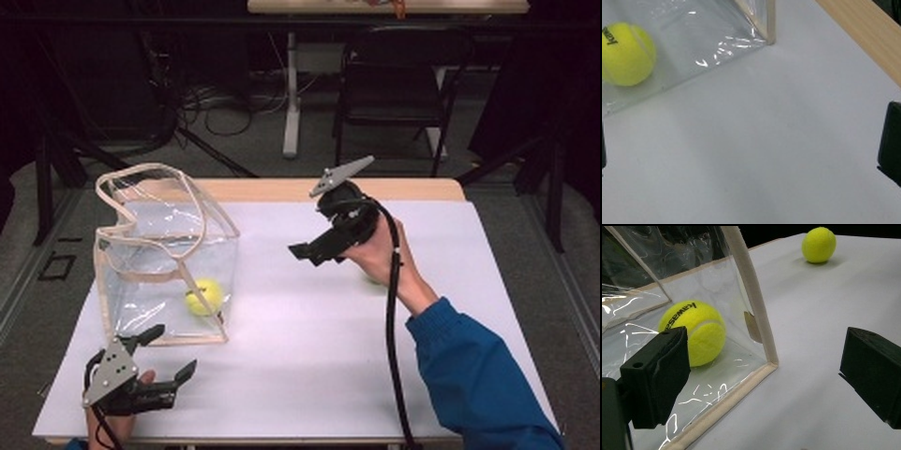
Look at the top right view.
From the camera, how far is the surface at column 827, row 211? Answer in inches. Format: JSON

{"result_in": 11.2}

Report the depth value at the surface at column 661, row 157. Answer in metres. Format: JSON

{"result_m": 0.286}

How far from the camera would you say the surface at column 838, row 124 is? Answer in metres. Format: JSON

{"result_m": 0.328}

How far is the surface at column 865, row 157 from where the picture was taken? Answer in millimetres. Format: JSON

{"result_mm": 314}

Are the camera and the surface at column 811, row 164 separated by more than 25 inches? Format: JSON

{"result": false}

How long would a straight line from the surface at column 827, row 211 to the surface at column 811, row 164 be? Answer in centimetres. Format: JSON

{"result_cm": 4.5}

